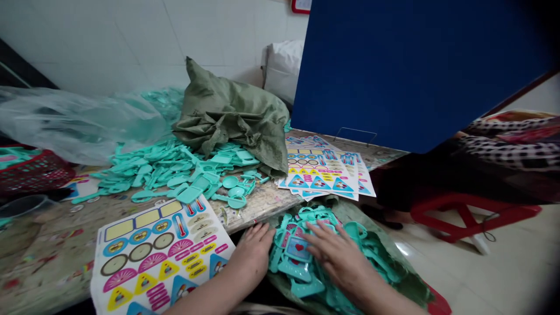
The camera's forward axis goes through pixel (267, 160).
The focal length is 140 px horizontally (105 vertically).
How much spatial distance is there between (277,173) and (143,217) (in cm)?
36.5

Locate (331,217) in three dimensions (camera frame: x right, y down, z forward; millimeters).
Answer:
(168, 197, 359)

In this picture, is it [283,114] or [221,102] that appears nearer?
[221,102]

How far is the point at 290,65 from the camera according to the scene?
30.26 inches

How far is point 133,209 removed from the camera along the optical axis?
338mm

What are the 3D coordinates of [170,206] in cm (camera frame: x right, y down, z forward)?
(-24.2, 15.0, 34.3)

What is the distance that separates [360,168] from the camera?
479mm

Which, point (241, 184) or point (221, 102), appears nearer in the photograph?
point (241, 184)

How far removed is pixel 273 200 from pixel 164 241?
25.5cm

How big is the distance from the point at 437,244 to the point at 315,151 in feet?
3.839

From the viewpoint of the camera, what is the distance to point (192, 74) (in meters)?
0.665

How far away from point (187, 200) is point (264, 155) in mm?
281

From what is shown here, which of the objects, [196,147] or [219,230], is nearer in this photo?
[219,230]

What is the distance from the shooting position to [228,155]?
1.518 ft

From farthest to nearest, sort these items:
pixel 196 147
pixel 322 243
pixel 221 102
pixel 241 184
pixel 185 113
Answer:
pixel 221 102
pixel 185 113
pixel 196 147
pixel 241 184
pixel 322 243

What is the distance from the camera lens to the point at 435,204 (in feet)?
2.756

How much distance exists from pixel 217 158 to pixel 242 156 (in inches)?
3.21

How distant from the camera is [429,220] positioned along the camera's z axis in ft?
2.826

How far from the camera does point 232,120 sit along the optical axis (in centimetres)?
54.6

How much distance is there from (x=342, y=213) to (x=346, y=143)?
440mm

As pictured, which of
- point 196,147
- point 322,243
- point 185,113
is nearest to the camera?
point 322,243

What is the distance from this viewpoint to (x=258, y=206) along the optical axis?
35.6 centimetres

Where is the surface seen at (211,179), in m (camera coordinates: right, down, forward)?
(-0.160, 0.068, 0.391)
